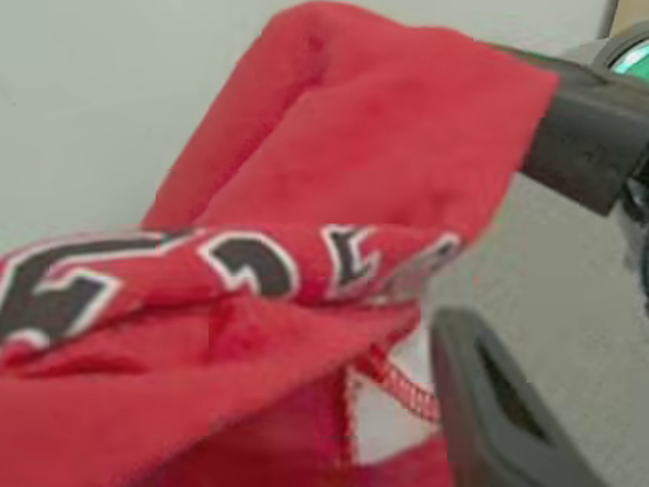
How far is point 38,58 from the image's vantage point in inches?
24.66

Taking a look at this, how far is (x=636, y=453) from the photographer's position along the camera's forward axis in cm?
46.9

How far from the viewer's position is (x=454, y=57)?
0.578 ft

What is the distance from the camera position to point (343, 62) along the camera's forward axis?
17.8cm

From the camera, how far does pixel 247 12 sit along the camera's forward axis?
819 millimetres

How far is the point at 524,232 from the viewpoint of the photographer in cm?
64.6

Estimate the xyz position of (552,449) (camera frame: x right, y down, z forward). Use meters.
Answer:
(0.023, 0.021, 0.084)

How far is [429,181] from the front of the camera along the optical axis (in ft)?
0.50

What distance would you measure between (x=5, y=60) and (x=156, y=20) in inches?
6.29

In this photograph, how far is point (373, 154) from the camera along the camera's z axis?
0.15 metres

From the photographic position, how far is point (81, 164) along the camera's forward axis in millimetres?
703

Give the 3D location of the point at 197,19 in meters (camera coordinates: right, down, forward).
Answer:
(-0.121, -0.213, 0.762)

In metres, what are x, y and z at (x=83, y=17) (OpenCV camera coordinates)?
(-0.198, -0.186, 0.652)
